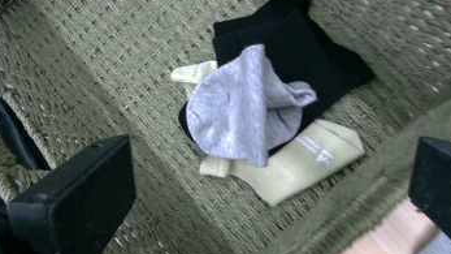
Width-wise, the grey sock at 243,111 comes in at 79 mm.
